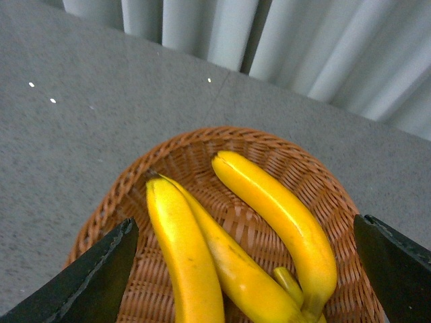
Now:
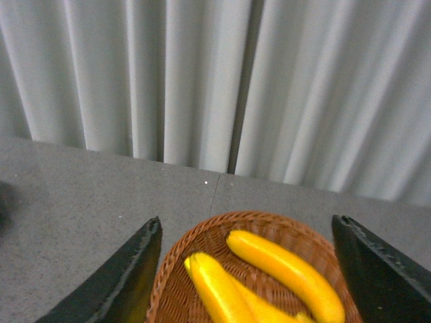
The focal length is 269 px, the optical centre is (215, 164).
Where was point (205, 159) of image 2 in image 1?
[215, 47]
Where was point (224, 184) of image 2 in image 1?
[232, 85]
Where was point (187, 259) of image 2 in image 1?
[150, 181]
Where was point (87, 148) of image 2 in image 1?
[67, 9]
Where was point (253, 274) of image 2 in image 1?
[237, 208]
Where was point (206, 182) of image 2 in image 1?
[209, 80]
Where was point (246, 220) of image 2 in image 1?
[243, 140]
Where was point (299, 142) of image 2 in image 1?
[344, 43]
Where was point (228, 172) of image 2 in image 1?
[241, 71]
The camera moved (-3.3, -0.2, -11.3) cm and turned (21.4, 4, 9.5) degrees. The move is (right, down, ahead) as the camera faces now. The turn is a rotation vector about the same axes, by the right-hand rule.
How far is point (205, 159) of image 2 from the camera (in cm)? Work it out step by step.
Match in image 1: (215, 47)
Lens distortion: small
With the camera's turn undone = (215, 47) rotated by (-21.4, -4, -9.5) degrees = (187, 156)
Disparity in x = 187 - 205 = -18 px
Pixels from centre = 187 - 215 = -28 px
Depth = (focal length * move right - pixels from centre * move ahead) / disparity = (269 * (-3.3) - (-28) * (-11.3)) / (-18) = (-887.7 - 316.4) / (-18) = -1204.1 / (-18) = 66.9 cm
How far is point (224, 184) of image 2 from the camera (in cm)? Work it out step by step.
Match in image 1: (232, 85)
Lens distortion: small
With the camera's turn undone = (232, 85) rotated by (-21.4, -4, -9.5) degrees = (208, 187)
Disparity in x = 208 - 224 = -16 px
Pixels from centre = 208 - 215 = -7 px
Depth = (focal length * move right - pixels from centre * move ahead) / disparity = (269 * (-3.3) - (-7) * (-11.3)) / (-16) = (-887.7 - 79.1) / (-16) = -966.8 / (-16) = 60.4 cm
